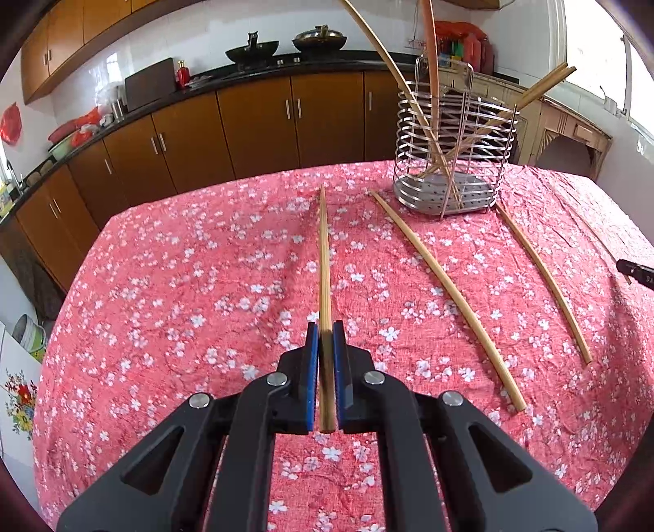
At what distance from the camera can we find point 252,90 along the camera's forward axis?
3.116 feet

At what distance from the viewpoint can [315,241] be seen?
22.4 cm

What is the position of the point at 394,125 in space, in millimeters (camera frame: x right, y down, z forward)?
(376, -777, 1213)

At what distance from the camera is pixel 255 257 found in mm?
213

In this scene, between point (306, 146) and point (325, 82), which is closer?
point (325, 82)

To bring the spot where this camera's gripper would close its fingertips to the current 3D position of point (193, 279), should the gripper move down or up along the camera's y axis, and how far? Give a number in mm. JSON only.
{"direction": "up", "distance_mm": 23}

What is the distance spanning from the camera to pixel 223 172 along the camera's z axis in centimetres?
122.6

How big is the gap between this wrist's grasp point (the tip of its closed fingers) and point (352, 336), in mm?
35

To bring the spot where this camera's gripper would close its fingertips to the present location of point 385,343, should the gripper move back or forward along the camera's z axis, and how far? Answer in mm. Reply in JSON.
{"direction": "forward", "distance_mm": 22}

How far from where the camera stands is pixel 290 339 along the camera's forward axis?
0.158 m

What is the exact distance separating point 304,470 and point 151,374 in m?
0.124

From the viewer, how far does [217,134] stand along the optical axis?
3.493 feet

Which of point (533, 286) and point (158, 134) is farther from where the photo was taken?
point (158, 134)

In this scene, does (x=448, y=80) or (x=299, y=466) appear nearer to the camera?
(x=299, y=466)

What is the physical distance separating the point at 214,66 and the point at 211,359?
1.813m

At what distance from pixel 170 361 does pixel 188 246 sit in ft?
0.416

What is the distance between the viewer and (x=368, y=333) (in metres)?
0.159

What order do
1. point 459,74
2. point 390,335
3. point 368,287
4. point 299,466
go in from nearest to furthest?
point 299,466
point 390,335
point 368,287
point 459,74

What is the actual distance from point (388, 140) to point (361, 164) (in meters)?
1.139

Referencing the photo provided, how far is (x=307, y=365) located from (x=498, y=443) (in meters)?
0.064

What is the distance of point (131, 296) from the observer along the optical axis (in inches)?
7.35

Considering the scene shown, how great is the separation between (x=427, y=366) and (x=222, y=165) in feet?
4.475

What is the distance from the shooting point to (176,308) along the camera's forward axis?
0.583ft

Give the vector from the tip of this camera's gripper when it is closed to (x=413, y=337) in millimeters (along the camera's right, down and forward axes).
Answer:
(57, 12, 24)

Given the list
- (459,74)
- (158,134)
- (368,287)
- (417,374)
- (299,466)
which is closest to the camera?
(299,466)

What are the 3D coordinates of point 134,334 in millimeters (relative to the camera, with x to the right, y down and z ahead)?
(-159, 57, 158)

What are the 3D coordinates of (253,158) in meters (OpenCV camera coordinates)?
(-0.388, -0.566, 1.215)
